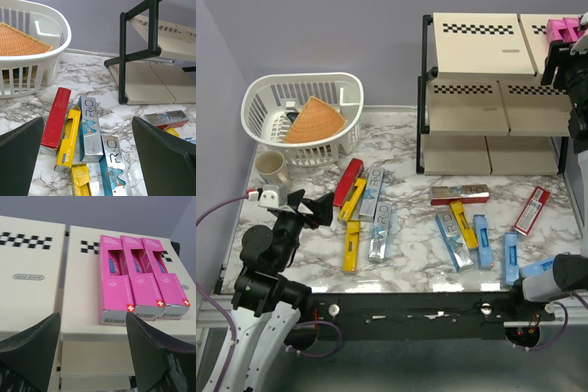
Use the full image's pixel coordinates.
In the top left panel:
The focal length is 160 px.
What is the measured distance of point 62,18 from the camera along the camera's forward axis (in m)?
0.53

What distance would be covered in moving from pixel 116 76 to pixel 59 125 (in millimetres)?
353

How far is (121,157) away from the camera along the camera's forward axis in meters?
0.39

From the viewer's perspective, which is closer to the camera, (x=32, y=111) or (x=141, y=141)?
(x=141, y=141)

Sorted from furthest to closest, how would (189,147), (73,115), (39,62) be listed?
1. (73,115)
2. (39,62)
3. (189,147)

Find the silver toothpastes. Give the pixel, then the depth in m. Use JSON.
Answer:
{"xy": [89, 131], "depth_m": 0.418}

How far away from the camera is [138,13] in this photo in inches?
20.04

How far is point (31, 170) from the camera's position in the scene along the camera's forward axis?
0.12m

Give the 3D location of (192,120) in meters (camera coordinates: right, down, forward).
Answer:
(0.383, 0.091, 0.654)

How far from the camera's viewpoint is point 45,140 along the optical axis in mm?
354

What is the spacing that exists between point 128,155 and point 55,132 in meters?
0.22

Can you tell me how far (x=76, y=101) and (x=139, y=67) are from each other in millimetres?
380

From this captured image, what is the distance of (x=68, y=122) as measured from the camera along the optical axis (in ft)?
1.43

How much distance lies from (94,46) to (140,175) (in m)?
0.58

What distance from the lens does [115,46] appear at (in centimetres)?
79.5

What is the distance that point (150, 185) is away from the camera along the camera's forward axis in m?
0.11

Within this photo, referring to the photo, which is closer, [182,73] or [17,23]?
[17,23]

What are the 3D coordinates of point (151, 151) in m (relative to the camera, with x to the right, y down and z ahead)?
(0.034, 0.035, 0.103)
